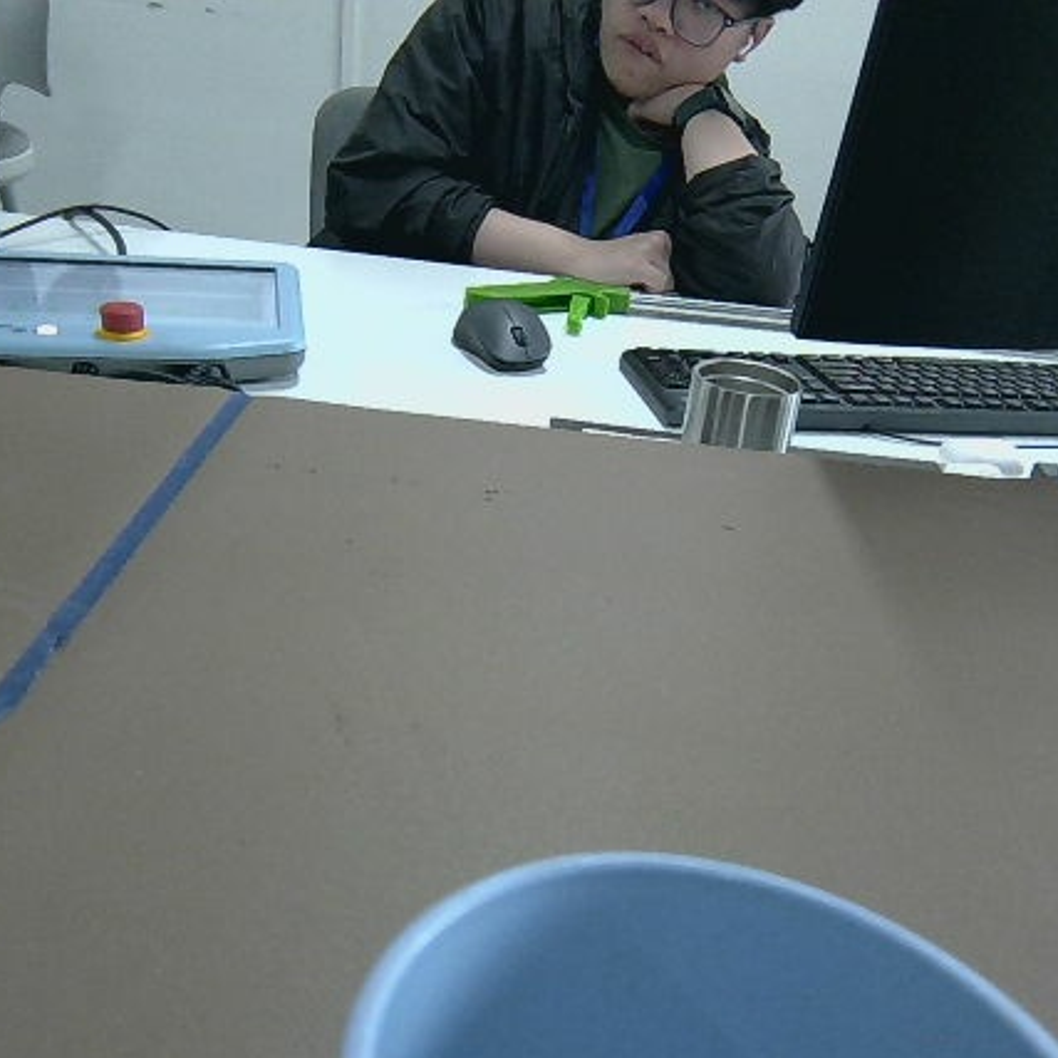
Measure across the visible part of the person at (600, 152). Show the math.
True size ≈ 46.4 cm
Edge pixels: (338, 152), (769, 152)
Apparent size = 769 - 338 = 431 px
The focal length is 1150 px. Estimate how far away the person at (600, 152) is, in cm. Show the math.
Distance = focal length * true size / apparent size = 1150 * 46.4 / 431 = 123.8 cm
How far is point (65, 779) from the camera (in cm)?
30.3
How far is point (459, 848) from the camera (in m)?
0.298
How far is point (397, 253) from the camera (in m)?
1.227
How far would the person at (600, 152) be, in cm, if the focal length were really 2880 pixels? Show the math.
Distance = focal length * true size / apparent size = 2880 * 46.4 / 431 = 310.1 cm
